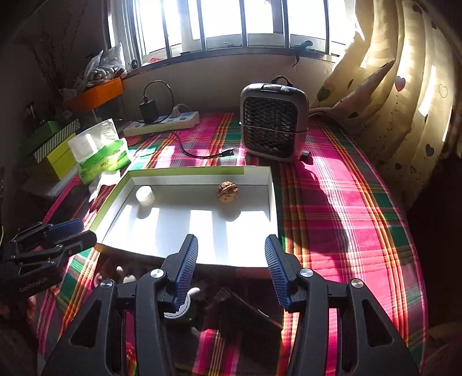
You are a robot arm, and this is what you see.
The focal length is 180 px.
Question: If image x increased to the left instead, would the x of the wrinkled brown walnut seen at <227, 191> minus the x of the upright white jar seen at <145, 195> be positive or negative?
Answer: Negative.

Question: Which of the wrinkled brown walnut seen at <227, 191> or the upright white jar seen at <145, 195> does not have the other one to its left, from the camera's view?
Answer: The upright white jar.

